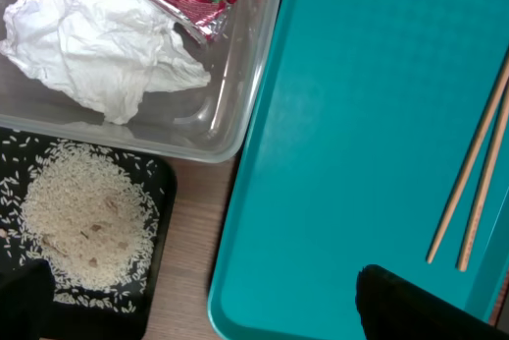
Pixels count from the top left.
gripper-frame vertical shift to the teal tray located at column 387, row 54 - up by 3.4 centimetres
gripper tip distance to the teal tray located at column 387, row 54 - 30.6 centimetres
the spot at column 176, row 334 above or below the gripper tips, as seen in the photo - below
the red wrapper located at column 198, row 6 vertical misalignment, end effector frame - up by 7.4 centimetres
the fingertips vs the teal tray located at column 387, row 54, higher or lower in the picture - lower
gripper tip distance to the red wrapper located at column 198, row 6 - 22.8 centimetres
